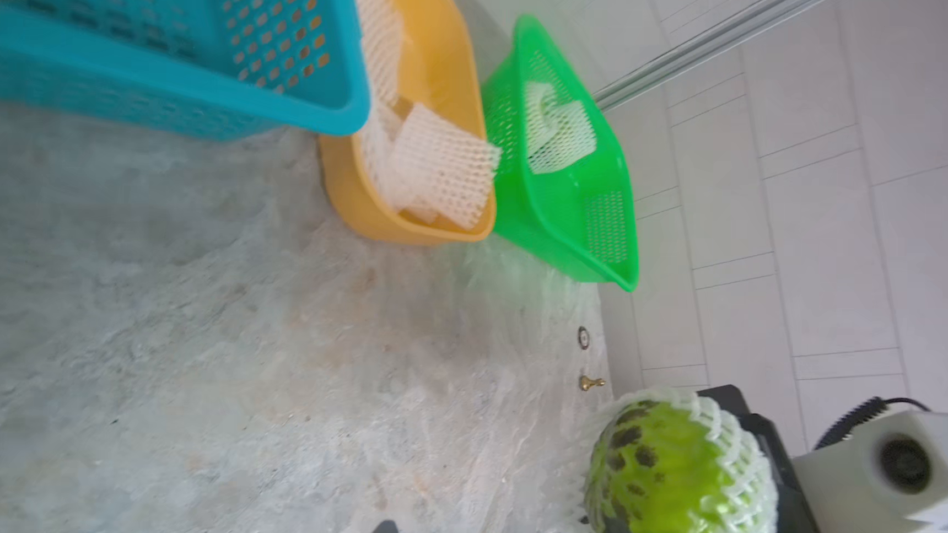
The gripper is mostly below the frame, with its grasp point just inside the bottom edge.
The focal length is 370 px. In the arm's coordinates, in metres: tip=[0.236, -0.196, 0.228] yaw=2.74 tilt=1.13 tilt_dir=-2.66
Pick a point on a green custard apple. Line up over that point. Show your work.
Green custard apple: pixel (679, 468)
Where the gripper would land: (213, 484)
Offset right in the picture ≈ 0.074 m
Offset up in the picture ≈ 0.012 m
Picture right, in the arm's axes = (cos(yaw), sin(yaw)) = (cos(2.74), sin(2.74)) = (-0.920, 0.391)
Picture up, in the arm's axes = (-sin(yaw), cos(yaw)) = (-0.391, -0.920)
Move = offset right × picture right + offset up × picture up = 0.074 × (-0.920, 0.391) + 0.012 × (-0.391, -0.920) = (-0.073, 0.018) m
New position = tip + move = (0.236, -0.196) + (-0.073, 0.018) = (0.163, -0.178) m
Distance to move = √((-0.073)² + 0.018²) = 0.075 m
Already lined up (within 0.02 m)? 0.075 ≥ 0.02, so no
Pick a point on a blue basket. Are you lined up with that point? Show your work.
Blue basket: pixel (205, 55)
Where the gripper would land: (213, 484)
Offset right in the picture ≈ -0.057 m
Offset up in the picture ≈ 0.245 m
Picture right, in the arm's axes = (cos(yaw), sin(yaw)) = (cos(2.74), sin(2.74)) = (-0.920, 0.391)
Picture up, in the arm's axes = (-sin(yaw), cos(yaw)) = (-0.391, -0.920)
Move = offset right × picture right + offset up × picture up = -0.057 × (-0.920, 0.391) + 0.245 × (-0.391, -0.920) = (-0.043, -0.248) m
New position = tip + move = (0.236, -0.196) + (-0.043, -0.248) = (0.193, -0.444) m
Distance to move = √((-0.043)² + (-0.248)²) = 0.252 m
Lined up (within 0.02 m)? 0.252 ≥ 0.02, so no
